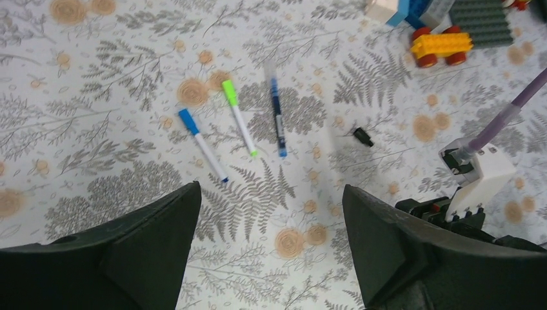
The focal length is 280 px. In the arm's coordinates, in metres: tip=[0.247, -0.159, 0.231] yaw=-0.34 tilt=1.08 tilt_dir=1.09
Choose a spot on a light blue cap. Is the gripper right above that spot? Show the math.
Light blue cap: at (185, 115)
Where the gripper would land: (229, 202)
Gap right in the image ≈ -0.060 m
Gap up in the image ≈ 0.107 m
Image right, in the arm's axes = (cos(yaw), sin(yaw)) = (cos(-0.34), sin(-0.34)) = (0.943, -0.333)
Image up, in the arm's axes = (-sin(yaw), cos(yaw)) = (0.333, 0.943)
Move = gap right × image right + gap up × image up = -0.060 × (0.943, -0.333) + 0.107 × (0.333, 0.943) = (-0.021, 0.121) m
Target = tip + move = (0.247, -0.159) + (-0.021, 0.121) = (0.226, -0.038) m
Distance to move = √((-0.021)² + 0.121²) = 0.123 m
Lined up (within 0.02 m)? 0.123 ≥ 0.02, so no
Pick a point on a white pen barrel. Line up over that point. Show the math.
White pen barrel: at (208, 152)
Where the gripper would land: (229, 202)
Gap right in the image ≈ -0.031 m
Gap up in the image ≈ 0.062 m
Image right, in the arm's axes = (cos(yaw), sin(yaw)) = (cos(-0.34), sin(-0.34)) = (0.943, -0.333)
Image up, in the arm's axes = (-sin(yaw), cos(yaw)) = (0.333, 0.943)
Move = gap right × image right + gap up × image up = -0.031 × (0.943, -0.333) + 0.062 × (0.333, 0.943) = (-0.009, 0.069) m
Target = tip + move = (0.247, -0.159) + (-0.009, 0.069) = (0.238, -0.090) m
Distance to move = √((-0.009)² + 0.069²) = 0.070 m
Lined up already (within 0.02 m)? 0.070 ≥ 0.02, so no
